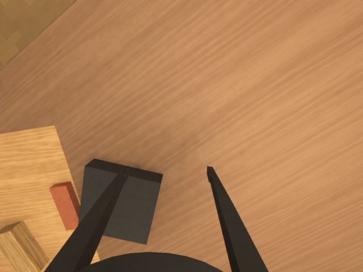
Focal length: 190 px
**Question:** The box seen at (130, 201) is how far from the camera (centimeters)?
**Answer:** 21.8 centimeters

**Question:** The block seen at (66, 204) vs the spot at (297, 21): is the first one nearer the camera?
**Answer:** no

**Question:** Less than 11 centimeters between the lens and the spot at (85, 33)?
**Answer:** no

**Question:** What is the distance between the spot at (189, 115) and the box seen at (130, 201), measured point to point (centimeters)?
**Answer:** 12.0 centimeters

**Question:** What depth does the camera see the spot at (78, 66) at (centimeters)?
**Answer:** 20.4 centimeters

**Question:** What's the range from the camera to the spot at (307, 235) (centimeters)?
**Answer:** 25.1 centimeters

